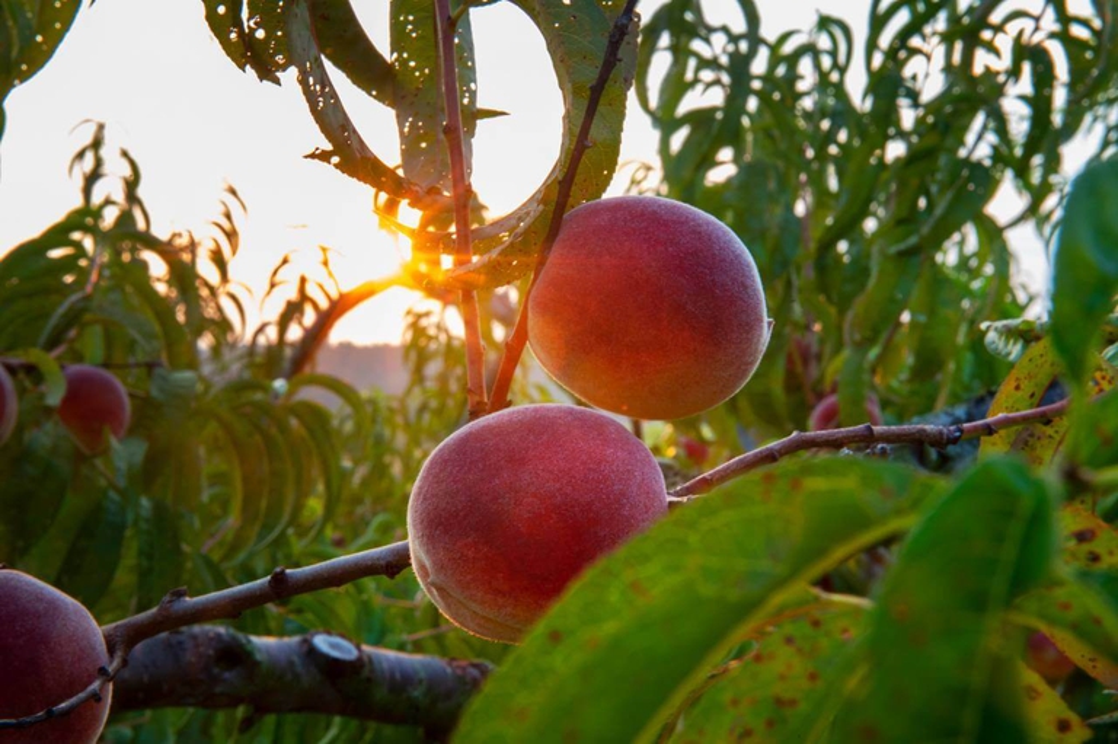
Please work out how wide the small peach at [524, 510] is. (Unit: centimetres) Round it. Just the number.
7
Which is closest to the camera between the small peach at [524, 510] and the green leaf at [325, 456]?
small peach
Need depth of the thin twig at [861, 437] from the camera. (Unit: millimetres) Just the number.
422
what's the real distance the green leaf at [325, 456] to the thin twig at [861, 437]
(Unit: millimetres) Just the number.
579
